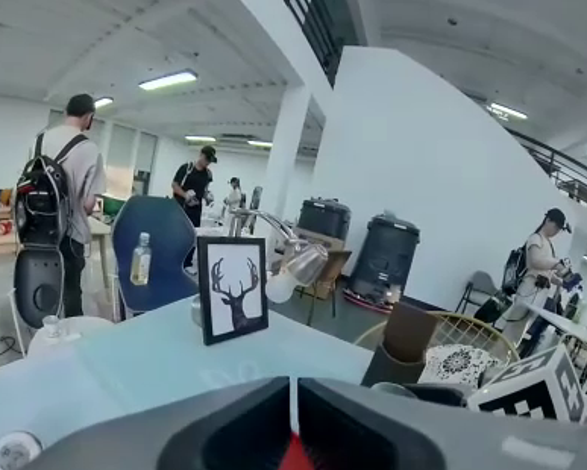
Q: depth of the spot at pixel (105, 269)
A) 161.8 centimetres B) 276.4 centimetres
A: A
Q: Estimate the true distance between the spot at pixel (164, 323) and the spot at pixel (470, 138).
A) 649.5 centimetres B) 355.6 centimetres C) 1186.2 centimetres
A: B
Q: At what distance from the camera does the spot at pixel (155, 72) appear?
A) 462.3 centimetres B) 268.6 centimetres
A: B
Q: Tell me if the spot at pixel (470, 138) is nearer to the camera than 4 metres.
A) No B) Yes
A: B
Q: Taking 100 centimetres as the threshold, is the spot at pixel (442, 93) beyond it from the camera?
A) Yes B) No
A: A
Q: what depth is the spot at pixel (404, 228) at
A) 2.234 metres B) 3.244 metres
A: A
